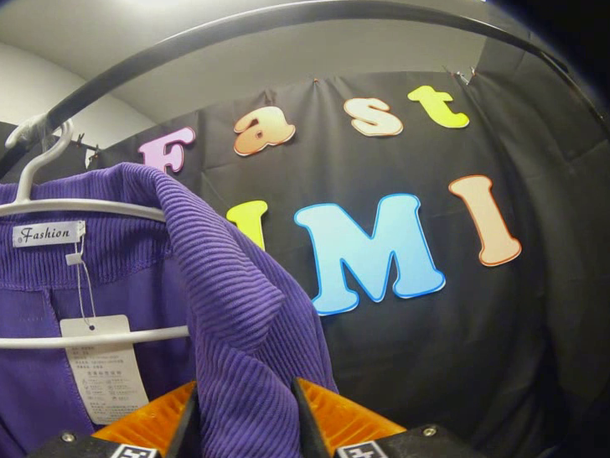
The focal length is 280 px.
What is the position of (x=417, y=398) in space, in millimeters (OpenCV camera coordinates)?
(307, 441, 490)

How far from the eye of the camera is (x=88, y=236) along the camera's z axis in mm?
124

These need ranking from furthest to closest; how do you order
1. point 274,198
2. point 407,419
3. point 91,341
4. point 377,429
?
point 274,198 → point 407,419 → point 91,341 → point 377,429

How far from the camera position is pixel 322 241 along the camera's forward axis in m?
0.690

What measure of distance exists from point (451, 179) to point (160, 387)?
83.6cm

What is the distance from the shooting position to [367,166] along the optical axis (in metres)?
0.770

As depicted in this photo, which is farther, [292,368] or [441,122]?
[441,122]

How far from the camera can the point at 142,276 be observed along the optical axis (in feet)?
0.470

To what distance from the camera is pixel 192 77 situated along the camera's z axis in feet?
6.697

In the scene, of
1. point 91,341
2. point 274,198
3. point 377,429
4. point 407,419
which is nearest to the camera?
point 377,429

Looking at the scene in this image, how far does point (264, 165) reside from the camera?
0.853 m

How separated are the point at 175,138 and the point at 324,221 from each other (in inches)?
30.24

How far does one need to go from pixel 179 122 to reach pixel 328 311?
1074 millimetres

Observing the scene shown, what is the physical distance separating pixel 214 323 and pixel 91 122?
2.720m

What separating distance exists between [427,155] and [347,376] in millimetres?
731

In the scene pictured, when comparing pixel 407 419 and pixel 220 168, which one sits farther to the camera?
pixel 220 168

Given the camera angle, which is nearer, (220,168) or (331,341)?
(331,341)

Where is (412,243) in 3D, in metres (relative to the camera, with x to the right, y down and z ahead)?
(0.275, 0.034, 0.645)

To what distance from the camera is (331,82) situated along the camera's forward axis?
98.7 centimetres

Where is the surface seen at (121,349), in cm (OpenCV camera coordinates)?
(-10.3, 7.8, 11.3)

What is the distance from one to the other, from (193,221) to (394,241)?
23.98 inches

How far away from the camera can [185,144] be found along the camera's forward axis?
97.8 centimetres

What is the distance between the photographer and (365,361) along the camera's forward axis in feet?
1.785
